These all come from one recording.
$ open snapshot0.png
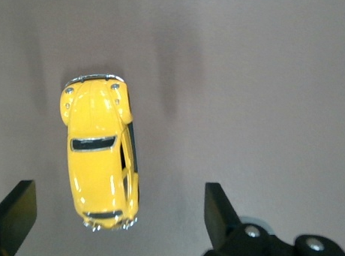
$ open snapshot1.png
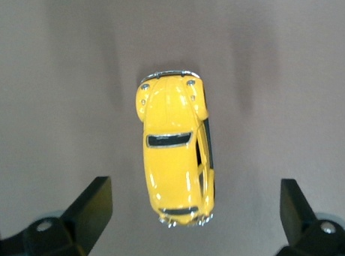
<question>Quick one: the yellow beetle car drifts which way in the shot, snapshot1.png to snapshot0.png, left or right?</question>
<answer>left</answer>
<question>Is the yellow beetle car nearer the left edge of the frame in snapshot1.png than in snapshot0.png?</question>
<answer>no</answer>
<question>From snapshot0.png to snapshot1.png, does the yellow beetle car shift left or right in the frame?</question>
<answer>right</answer>
